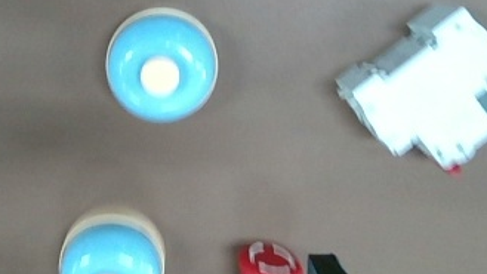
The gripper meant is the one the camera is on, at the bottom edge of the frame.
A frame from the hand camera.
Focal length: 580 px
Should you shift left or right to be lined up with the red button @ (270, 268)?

Easy: right.

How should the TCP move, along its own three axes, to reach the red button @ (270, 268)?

It's 65 mm right, 78 mm down and 151 mm forward in the gripper's frame.

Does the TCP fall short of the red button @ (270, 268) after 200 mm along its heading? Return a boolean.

false

